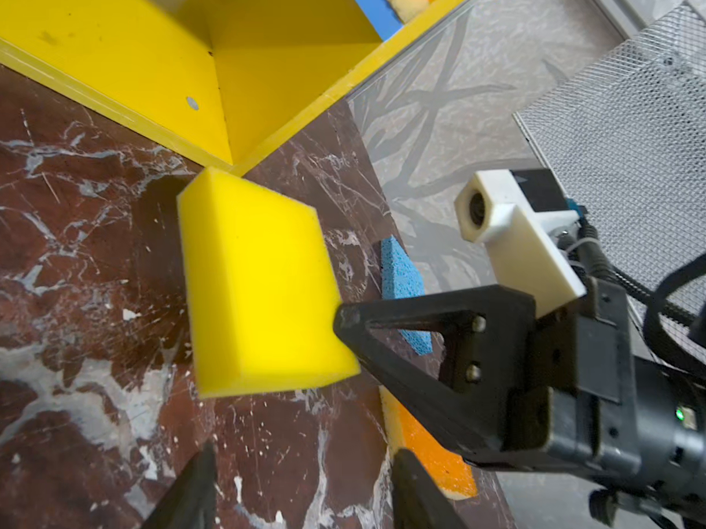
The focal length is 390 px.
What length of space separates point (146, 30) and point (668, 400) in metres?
0.327

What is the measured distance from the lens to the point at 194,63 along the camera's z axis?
10.49 inches

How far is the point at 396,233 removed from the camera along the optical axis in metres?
0.578

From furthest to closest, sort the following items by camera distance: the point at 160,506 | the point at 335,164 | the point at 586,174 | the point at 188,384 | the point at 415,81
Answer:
the point at 415,81
the point at 586,174
the point at 335,164
the point at 188,384
the point at 160,506

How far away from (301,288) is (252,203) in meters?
0.042

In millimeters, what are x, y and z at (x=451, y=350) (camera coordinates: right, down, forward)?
(46, 39, 201)

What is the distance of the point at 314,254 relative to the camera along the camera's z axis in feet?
0.633

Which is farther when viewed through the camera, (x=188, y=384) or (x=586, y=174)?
(x=586, y=174)

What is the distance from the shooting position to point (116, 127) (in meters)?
0.197

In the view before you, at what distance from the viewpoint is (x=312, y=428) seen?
0.243 metres

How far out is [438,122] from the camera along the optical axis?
66.5 centimetres

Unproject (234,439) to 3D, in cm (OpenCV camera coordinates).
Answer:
(-5.9, 8.0, 18.7)

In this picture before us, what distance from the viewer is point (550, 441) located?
139mm

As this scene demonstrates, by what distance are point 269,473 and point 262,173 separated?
207 mm

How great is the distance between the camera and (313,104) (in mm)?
234

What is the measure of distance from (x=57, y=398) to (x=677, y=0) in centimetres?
75.0

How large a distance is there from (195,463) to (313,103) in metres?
0.200

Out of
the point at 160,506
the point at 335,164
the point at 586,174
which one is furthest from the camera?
the point at 586,174

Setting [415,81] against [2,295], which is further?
[415,81]

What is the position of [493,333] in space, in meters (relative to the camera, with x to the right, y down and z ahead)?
(0.059, 0.028, 0.179)

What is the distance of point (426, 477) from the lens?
84mm

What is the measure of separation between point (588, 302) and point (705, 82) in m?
0.495
